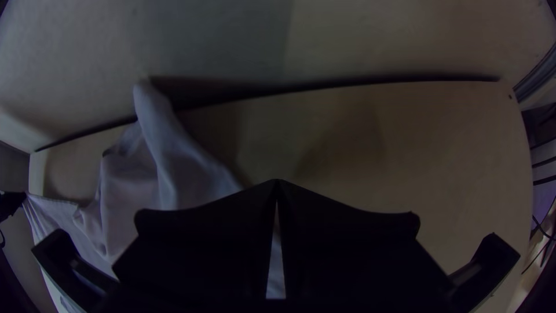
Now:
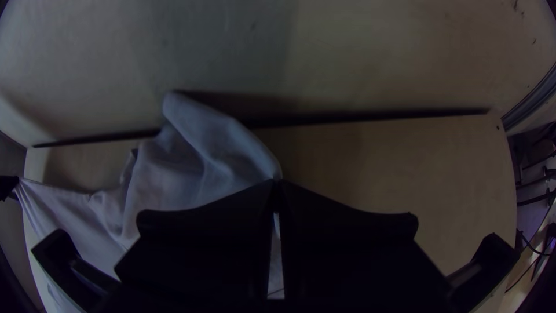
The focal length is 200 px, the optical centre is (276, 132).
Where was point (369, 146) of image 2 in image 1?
[376, 113]
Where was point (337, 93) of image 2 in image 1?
[334, 52]
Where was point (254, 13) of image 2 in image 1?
out of view
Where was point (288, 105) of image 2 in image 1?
[280, 71]
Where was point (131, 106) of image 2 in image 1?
[117, 91]
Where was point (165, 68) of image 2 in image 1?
[143, 42]
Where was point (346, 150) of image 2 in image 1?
[349, 117]
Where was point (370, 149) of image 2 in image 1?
[378, 116]
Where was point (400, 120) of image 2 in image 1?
[408, 84]
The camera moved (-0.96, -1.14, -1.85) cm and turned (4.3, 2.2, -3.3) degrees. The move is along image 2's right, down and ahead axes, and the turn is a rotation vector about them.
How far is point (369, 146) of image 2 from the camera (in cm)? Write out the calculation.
Same point in image 1: (376, 113)
Lens distortion: too large to triangulate
Estimated depth: about 14.7 cm
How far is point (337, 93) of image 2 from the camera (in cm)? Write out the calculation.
Same point in image 1: (334, 52)
Lens distortion: too large to triangulate
Estimated depth: about 14.3 cm
